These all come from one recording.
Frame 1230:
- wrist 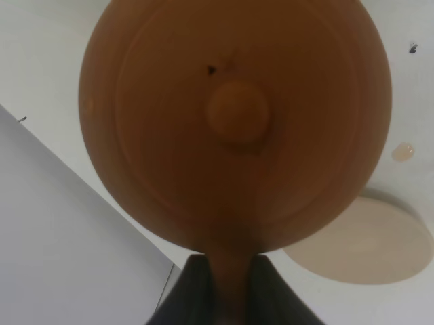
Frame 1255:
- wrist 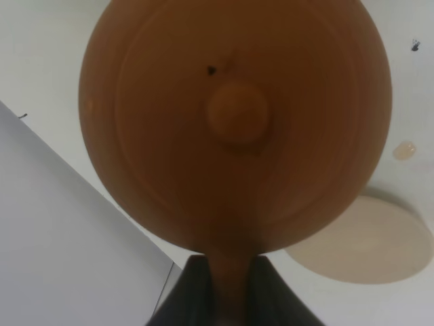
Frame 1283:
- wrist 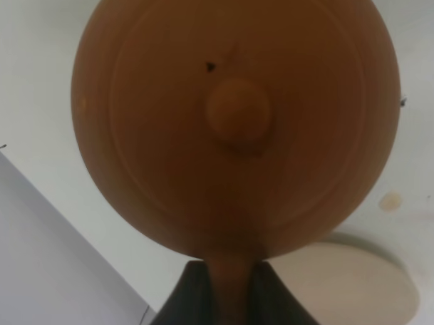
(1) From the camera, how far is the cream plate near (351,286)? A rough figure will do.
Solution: Approx. 27 cm
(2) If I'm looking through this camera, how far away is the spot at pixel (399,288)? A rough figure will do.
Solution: Approx. 27 cm
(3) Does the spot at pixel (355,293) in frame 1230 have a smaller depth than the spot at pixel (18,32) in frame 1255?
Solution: No
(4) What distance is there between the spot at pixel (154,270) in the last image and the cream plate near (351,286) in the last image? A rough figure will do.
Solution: Approx. 14 cm
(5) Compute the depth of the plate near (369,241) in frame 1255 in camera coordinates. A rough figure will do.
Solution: Approx. 27 cm
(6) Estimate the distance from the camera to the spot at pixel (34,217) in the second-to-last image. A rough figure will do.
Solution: Approx. 31 cm
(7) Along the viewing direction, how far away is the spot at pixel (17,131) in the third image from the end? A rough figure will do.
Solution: Approx. 30 cm
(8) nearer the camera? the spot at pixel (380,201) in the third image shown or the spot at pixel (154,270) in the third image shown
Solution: The spot at pixel (380,201) in the third image shown
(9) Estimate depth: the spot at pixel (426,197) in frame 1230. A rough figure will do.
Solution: Approx. 24 cm
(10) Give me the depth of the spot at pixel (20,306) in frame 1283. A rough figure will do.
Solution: Approx. 31 cm
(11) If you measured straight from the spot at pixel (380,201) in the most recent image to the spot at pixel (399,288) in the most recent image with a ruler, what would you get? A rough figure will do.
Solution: Approx. 7 cm
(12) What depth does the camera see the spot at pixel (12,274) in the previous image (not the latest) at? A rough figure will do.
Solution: Approx. 30 cm
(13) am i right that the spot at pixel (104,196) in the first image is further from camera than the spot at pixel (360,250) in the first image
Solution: Yes
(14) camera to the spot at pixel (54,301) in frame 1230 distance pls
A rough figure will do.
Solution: Approx. 32 cm
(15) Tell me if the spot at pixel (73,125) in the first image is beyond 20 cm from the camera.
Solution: Yes
